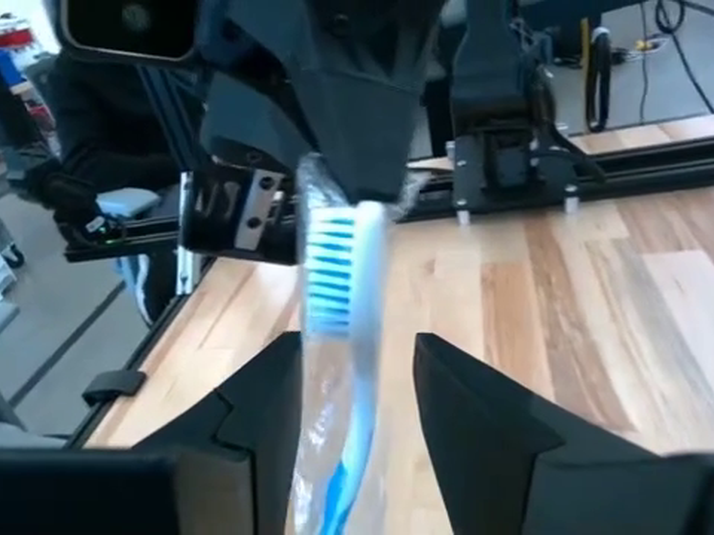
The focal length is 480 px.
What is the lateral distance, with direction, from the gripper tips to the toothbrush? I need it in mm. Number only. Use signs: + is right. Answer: -4
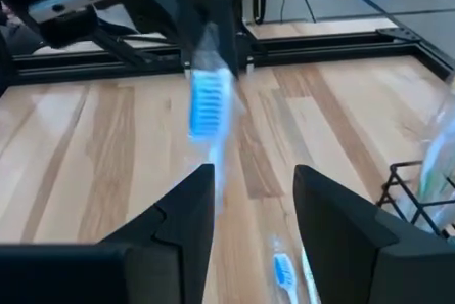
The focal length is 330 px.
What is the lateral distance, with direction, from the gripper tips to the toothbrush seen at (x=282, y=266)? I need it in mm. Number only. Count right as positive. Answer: +41
